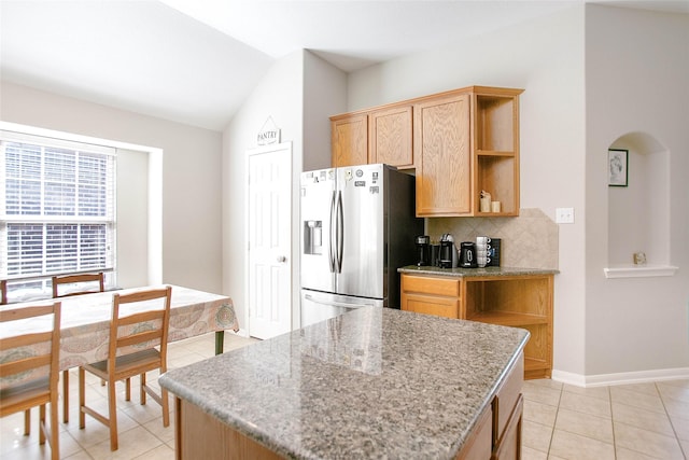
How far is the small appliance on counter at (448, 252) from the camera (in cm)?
306.6
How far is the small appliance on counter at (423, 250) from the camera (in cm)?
320.5
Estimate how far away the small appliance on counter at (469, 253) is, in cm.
301.6
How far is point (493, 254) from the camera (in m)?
3.13
